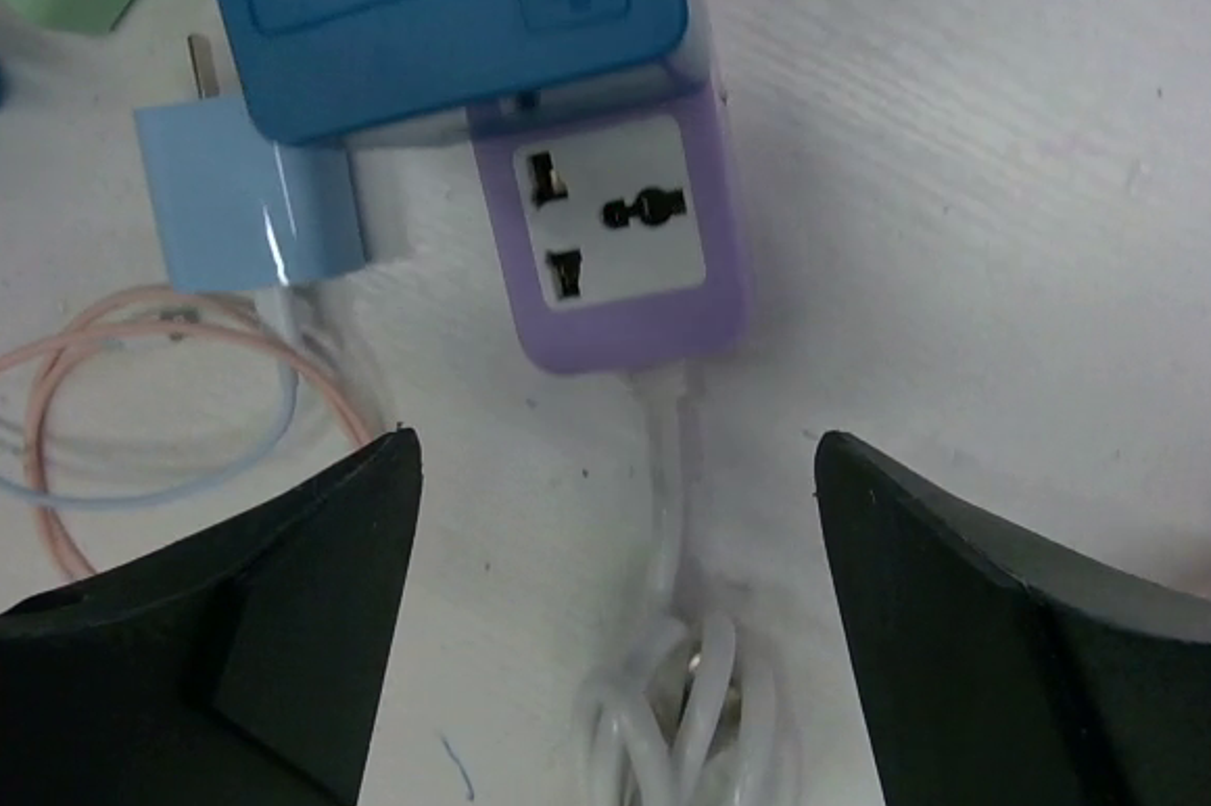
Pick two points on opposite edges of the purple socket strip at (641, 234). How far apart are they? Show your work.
Actual span: about 4.7 cm
Edges: (503, 267), (733, 213)
Apparent span = sqrt((733 - 503)^2 + (267 - 213)^2) = 236 px
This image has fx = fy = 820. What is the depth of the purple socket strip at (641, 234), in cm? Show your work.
Distance from the camera = focal length * actual span / apparent span = 820 * 4.7 / 236 = 16.3 cm
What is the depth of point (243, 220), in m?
0.178
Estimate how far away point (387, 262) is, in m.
0.203
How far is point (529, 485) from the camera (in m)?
0.212
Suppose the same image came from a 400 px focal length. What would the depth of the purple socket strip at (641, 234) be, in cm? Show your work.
Distance from the camera = focal length * actual span / apparent span = 400 * 4.7 / 236 = 8.0 cm
